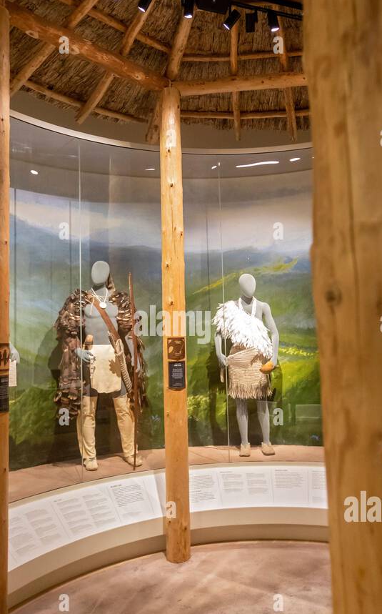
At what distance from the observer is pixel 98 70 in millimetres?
5065

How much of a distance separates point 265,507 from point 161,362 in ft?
6.43

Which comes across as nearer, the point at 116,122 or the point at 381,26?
the point at 381,26

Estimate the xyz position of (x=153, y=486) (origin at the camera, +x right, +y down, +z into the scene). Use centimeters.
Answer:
(-37, 177, 470)

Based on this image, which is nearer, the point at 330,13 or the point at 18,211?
the point at 330,13

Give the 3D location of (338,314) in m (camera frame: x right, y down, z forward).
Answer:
(0.33, 0.02, 1.15)

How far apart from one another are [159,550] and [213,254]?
3.39m

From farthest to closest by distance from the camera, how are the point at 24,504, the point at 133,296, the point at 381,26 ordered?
1. the point at 133,296
2. the point at 24,504
3. the point at 381,26

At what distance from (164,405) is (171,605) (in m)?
1.77

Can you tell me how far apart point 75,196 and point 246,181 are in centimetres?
216

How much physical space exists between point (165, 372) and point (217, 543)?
1.77m

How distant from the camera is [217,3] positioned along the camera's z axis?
4.15m

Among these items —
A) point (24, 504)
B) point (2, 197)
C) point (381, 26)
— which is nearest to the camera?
point (381, 26)

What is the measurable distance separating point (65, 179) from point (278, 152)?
8.20 ft

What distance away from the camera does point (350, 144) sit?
3.87 ft

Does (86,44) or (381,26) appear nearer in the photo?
(381,26)

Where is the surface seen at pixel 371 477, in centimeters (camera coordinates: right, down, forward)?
(39, 37, 106)

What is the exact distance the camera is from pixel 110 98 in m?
5.37

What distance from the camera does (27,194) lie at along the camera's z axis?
16.3ft

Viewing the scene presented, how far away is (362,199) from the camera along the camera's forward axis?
3.76ft

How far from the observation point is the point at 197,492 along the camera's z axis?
484 centimetres

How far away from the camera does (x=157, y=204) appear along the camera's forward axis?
19.3 ft

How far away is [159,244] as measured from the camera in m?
5.87
